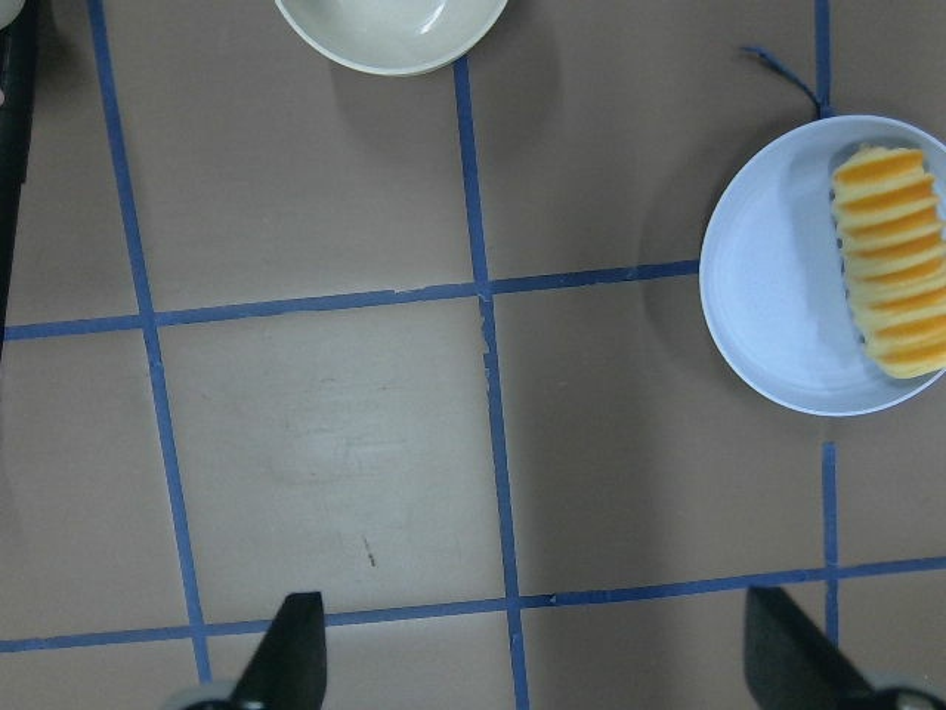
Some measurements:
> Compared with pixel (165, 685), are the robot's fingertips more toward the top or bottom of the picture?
The robot's fingertips are closer to the top edge than pixel (165, 685).
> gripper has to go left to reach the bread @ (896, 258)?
no
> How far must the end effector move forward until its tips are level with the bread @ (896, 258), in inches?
Still 11.4in.
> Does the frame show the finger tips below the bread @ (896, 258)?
Yes.
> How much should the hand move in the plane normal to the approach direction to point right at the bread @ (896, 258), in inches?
Move the gripper 10.2in right and 3.6in up.
